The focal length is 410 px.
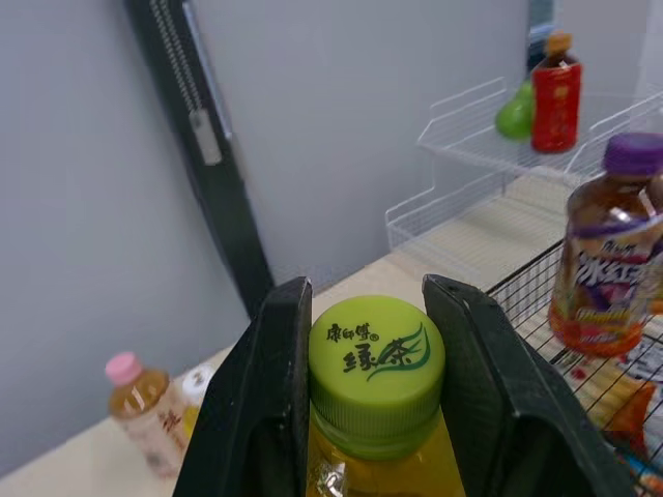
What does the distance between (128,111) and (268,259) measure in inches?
13.69

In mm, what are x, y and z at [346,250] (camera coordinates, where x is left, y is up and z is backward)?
(-28, -4, -879)

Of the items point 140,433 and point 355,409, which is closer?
point 355,409

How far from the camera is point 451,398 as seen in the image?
7.9cm

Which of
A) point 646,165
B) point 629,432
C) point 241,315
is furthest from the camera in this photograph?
point 241,315

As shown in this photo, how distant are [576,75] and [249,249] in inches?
22.27

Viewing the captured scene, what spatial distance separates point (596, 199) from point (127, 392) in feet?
1.421

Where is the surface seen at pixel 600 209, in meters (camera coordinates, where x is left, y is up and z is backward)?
(-0.165, 0.024, -0.248)

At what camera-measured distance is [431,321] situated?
0.086 m

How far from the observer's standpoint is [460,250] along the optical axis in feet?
2.293

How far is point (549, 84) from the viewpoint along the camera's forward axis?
535 mm

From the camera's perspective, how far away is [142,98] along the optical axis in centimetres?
56.5

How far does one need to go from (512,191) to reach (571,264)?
610 millimetres

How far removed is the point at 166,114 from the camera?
0.582 metres

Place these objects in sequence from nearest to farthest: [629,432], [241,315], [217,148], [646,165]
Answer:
[646,165]
[629,432]
[217,148]
[241,315]

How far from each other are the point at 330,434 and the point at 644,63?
1055 mm

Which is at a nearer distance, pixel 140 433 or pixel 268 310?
pixel 268 310

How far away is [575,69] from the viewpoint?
0.522 metres

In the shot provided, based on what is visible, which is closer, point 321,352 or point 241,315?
point 321,352

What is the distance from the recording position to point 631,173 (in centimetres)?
23.5

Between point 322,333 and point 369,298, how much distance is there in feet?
0.046

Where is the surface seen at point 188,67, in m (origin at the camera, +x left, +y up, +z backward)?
(0.201, 0.248, -0.555)

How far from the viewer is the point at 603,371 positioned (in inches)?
13.53
